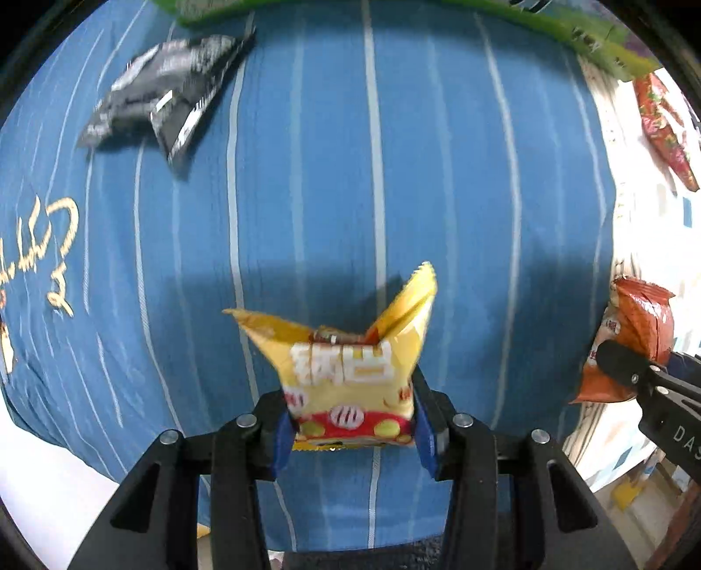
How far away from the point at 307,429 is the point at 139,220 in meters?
0.15

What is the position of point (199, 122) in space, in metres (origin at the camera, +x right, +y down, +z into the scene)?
(-0.087, -0.097, 0.109)

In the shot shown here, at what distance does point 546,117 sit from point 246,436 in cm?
21.0

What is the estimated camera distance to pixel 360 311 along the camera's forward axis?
0.431ft

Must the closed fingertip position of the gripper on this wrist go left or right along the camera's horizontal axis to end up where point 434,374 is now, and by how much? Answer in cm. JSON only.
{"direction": "right", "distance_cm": 4.4}

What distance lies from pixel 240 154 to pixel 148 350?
14.0cm

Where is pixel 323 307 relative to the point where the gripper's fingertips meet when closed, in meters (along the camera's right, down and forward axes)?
(-0.014, -0.028, 0.000)

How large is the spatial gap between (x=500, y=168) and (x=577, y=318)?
0.10 meters

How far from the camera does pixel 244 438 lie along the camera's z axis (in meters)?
0.07

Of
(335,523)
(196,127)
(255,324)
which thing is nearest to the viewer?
(255,324)

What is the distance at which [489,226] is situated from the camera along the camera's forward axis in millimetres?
117

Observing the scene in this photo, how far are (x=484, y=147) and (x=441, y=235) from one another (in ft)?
0.18

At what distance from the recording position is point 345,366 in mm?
83

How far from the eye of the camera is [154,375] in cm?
14.5

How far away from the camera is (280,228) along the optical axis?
0.402 feet

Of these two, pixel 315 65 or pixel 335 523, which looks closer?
pixel 315 65

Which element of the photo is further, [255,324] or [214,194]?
[214,194]

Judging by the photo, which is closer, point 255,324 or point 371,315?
point 255,324

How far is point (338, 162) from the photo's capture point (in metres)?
0.12

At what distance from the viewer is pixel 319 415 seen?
0.09m

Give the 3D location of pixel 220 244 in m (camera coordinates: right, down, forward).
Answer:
(-0.069, -0.026, 0.126)

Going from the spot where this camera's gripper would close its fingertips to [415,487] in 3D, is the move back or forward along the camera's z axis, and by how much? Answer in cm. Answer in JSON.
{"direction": "forward", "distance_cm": 3.6}

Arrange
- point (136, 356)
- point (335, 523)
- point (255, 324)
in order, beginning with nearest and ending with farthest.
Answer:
1. point (255, 324)
2. point (136, 356)
3. point (335, 523)

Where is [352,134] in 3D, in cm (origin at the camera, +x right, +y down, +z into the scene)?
(0.0, -7.6, 11.3)

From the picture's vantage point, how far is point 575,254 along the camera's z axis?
118mm

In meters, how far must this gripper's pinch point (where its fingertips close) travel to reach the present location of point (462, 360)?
0.06

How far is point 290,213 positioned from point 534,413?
0.20 meters
